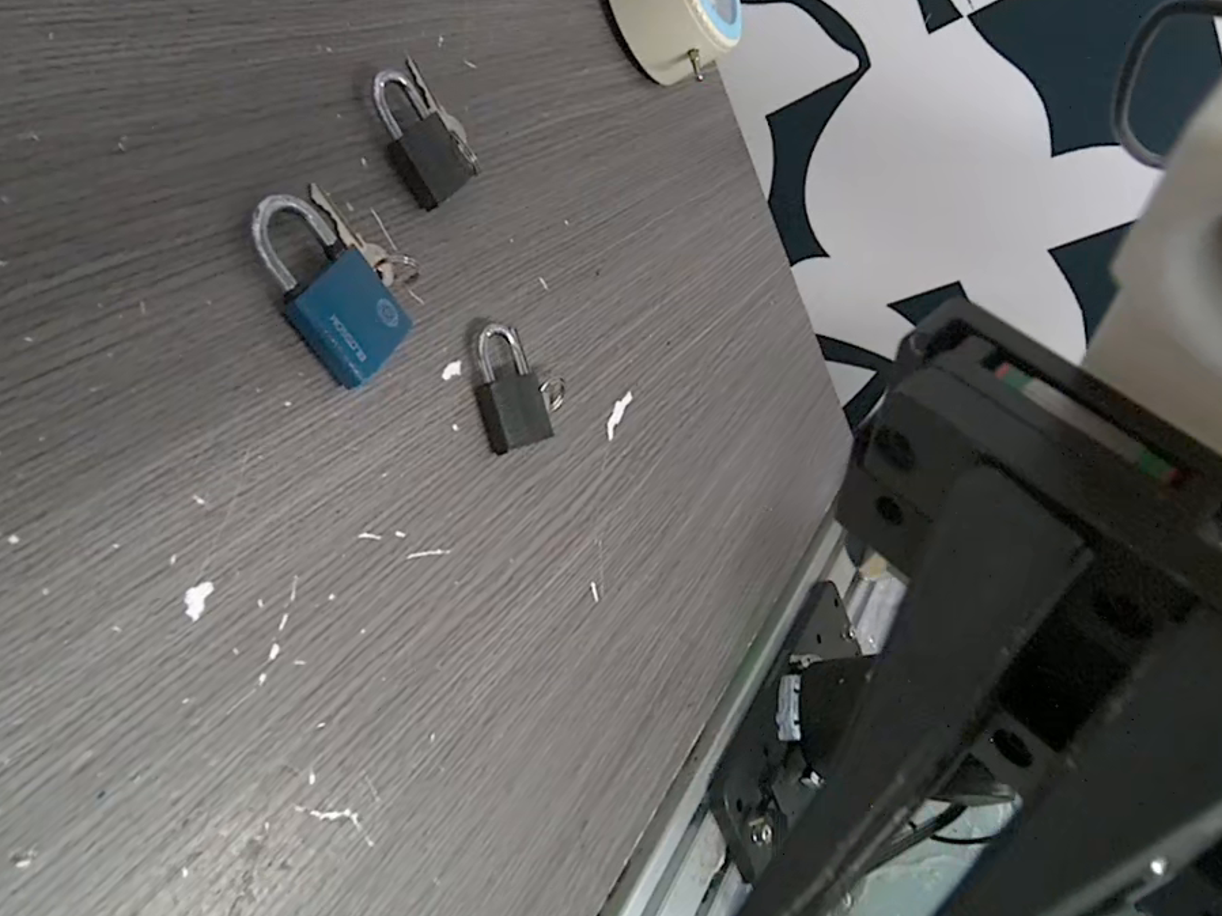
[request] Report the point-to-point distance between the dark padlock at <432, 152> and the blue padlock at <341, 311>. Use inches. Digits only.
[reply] 3.7
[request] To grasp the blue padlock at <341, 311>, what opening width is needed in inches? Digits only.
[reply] 1.4
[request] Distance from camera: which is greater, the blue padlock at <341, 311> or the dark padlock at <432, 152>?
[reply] dark padlock
